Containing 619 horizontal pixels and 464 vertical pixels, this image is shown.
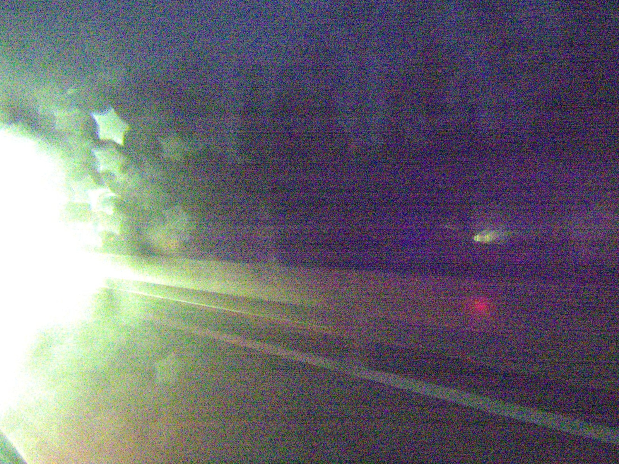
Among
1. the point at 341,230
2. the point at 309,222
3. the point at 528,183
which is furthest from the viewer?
the point at 528,183

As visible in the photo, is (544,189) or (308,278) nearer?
(308,278)

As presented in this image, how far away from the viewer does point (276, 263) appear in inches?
268

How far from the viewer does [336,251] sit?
6796 millimetres

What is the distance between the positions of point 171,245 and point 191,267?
2765 millimetres

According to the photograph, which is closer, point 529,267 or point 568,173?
point 529,267

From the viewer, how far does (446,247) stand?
21.7 feet

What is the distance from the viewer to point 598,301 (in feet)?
13.0

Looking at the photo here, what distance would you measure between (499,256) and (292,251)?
3.56 m

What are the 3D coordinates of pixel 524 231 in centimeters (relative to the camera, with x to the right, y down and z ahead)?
(319, -1, 595)

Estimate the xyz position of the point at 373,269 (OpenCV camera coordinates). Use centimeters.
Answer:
(102, 59, 629)

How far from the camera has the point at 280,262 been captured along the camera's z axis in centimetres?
678

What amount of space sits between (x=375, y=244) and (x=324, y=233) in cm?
142

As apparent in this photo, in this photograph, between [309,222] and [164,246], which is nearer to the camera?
[309,222]

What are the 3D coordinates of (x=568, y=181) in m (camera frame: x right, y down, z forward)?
(18.72, -3.52, 29.15)

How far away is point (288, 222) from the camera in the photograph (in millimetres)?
8692

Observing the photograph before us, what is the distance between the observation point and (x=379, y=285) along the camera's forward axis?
5396mm

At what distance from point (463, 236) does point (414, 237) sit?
83 cm

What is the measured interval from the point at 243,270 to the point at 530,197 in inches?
1193

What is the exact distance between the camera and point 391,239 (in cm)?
696

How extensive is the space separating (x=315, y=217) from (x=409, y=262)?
2.31 meters

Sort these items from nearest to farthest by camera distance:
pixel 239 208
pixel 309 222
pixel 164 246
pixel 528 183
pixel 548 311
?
pixel 548 311, pixel 309 222, pixel 164 246, pixel 528 183, pixel 239 208

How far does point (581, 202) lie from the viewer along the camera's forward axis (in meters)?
29.2
